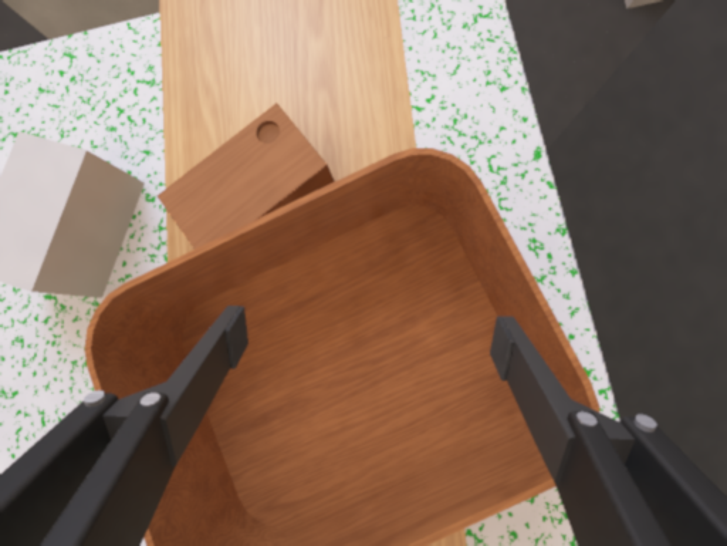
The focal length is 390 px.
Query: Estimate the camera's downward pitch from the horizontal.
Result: approximately 81°
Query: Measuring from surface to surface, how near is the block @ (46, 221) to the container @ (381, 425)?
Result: approximately 7.5 cm
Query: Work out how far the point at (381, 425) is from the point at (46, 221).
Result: approximately 27.5 cm
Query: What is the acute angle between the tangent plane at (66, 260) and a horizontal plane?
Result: approximately 90°
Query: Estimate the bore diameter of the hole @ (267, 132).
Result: approximately 1.7 cm
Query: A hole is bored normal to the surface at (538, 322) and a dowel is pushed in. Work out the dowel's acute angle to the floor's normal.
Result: approximately 90°
